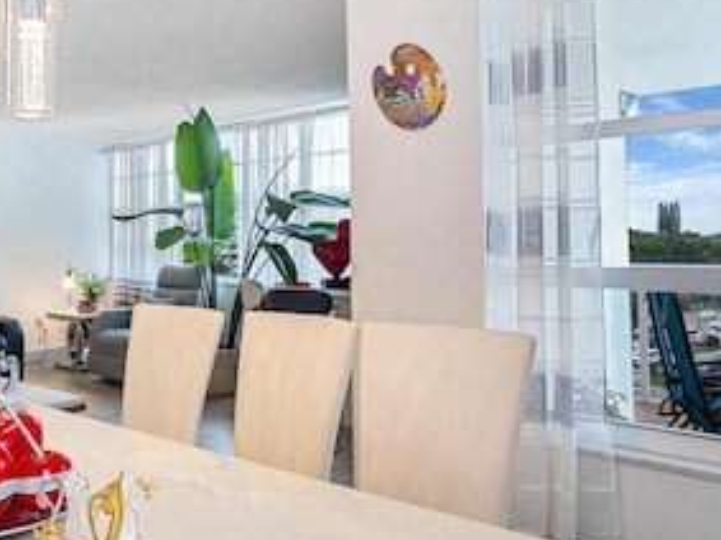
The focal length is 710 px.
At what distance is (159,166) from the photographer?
281 inches

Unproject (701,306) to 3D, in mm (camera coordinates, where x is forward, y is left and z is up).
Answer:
(2274, -939, -98)

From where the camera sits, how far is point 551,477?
2161 millimetres

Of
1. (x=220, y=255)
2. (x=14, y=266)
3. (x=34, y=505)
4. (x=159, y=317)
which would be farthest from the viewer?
(x=14, y=266)

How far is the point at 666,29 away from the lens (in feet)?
7.53

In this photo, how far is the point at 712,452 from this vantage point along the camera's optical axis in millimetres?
2165

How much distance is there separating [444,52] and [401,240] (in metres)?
0.62

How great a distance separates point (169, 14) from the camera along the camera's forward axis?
326 cm

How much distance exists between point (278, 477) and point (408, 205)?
1141mm

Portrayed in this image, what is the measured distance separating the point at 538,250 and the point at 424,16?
0.84 meters

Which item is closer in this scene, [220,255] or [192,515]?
[192,515]

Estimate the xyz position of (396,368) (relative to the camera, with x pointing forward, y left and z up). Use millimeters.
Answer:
(1740, -70, -229)

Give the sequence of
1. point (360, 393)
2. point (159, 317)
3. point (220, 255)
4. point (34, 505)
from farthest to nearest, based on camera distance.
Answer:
point (220, 255) > point (159, 317) > point (360, 393) > point (34, 505)

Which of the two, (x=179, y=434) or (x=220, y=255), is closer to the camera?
(x=179, y=434)

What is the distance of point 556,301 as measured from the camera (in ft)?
7.11

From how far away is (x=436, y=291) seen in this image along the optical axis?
2.36 meters

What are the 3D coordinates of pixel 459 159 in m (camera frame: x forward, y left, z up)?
(2.31, -0.29, 0.35)

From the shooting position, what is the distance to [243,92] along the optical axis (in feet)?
16.7

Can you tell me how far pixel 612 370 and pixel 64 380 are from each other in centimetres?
507

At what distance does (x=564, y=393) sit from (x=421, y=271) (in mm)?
553

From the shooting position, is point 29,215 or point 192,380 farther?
point 29,215

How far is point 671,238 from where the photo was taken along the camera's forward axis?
2.29 meters

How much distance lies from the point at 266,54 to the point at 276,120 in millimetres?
2077
